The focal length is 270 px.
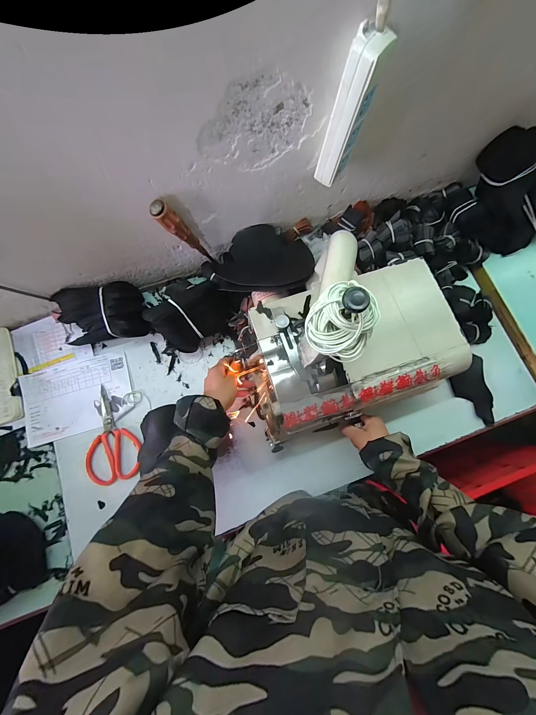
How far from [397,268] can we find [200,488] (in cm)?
48.1

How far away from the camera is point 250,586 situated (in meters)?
0.272

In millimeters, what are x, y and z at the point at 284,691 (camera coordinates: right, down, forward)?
(11, 214, 174)

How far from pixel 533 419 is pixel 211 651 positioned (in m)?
1.857

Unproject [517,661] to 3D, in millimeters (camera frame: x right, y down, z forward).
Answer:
(157, 191, 171)

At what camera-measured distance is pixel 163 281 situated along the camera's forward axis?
0.619 metres

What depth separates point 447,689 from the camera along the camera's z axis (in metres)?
0.161

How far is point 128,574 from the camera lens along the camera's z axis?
27.0cm

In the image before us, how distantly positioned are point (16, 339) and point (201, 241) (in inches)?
17.39

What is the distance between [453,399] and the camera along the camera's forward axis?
58.8cm

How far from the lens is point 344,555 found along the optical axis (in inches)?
11.47

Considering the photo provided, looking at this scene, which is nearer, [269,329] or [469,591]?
[469,591]

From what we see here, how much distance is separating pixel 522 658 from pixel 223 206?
1.997 ft

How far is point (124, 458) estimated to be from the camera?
530 mm

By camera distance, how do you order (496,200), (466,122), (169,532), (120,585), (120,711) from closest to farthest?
(120,711) → (120,585) → (169,532) → (466,122) → (496,200)

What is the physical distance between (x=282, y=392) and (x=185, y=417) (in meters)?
0.155

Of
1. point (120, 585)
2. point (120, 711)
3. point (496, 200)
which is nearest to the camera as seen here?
point (120, 711)

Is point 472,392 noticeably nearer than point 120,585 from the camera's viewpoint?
No

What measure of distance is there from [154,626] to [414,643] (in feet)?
0.641

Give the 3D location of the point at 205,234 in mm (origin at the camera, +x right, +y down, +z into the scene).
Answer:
(-121, -240, 532)

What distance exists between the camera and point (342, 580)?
0.261 m

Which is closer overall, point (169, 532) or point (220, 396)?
point (169, 532)

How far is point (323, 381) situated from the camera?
0.439 meters
